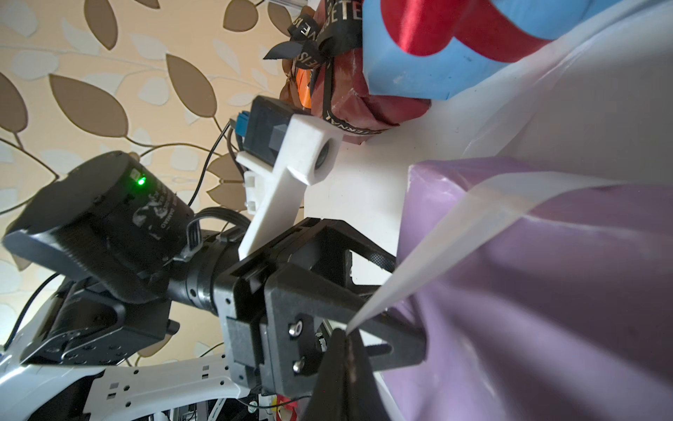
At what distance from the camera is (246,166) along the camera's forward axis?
0.151 meters

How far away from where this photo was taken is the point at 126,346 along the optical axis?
190mm

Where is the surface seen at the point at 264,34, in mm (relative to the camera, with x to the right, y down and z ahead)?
(-221, -454, 668)

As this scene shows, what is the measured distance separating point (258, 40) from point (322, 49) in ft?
1.940

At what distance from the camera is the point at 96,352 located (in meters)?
0.184

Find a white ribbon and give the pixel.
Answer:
(473, 215)

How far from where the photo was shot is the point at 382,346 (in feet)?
0.394

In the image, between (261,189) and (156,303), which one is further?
(156,303)

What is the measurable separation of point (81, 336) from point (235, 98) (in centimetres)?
62.3

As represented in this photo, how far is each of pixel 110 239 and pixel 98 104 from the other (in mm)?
647

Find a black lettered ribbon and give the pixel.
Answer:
(313, 39)

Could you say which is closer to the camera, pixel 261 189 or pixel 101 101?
pixel 261 189

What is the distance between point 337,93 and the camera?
0.212m

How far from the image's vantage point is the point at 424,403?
0.113 meters

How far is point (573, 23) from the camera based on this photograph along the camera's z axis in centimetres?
10.2

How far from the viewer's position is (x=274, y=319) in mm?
127

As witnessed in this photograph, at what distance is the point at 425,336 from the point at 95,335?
0.236m

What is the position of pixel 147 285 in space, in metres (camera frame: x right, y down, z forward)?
(-0.136, 0.051, 0.163)

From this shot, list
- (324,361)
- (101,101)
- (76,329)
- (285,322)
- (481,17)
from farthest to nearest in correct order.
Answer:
(101,101), (76,329), (285,322), (481,17), (324,361)
